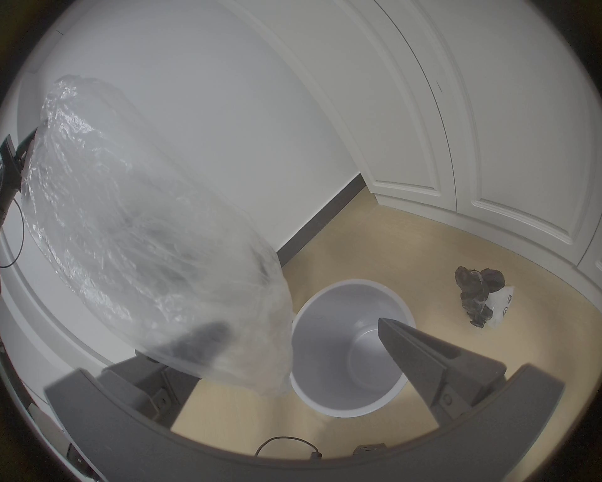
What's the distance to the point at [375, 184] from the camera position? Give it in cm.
~62.6 centimetres
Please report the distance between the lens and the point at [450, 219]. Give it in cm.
~41.3 centimetres
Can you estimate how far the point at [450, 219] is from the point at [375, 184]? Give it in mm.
~325 millimetres
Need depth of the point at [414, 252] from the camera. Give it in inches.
~18.9 inches
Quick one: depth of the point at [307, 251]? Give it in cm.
~86.5 centimetres
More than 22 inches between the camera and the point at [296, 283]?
yes
